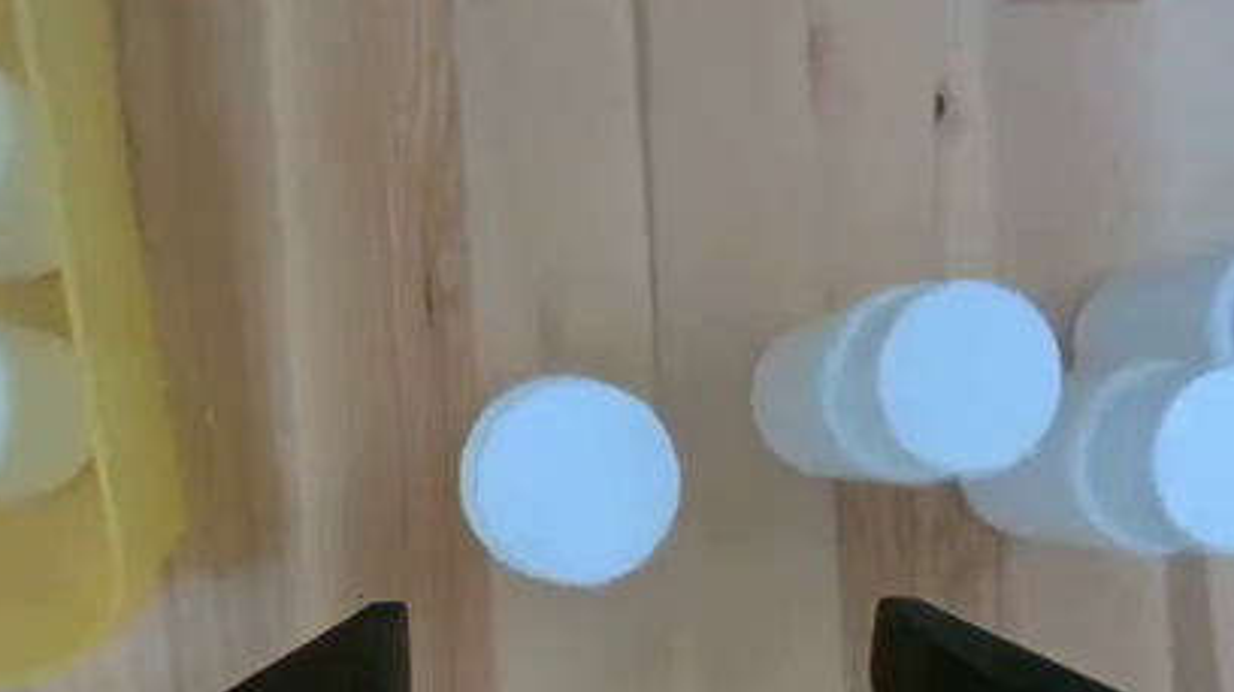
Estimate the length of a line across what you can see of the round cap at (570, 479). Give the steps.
Actual span: about 3.5 cm
Endpoints: (545, 580), (595, 380)
Span in pixels = sqrt((595 - 545)^2 + (580 - 380)^2) = 206 px
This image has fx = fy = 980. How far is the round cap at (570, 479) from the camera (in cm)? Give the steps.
Depth = focal length * actual span / span in pixels = 980 * 3.5 / 206 = 16.7 cm
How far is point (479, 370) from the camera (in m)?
0.237
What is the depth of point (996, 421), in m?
0.176
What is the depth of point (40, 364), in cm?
19.7
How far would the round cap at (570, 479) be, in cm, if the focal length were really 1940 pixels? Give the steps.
Depth = focal length * actual span / span in pixels = 1940 * 3.5 / 206 = 33.0 cm
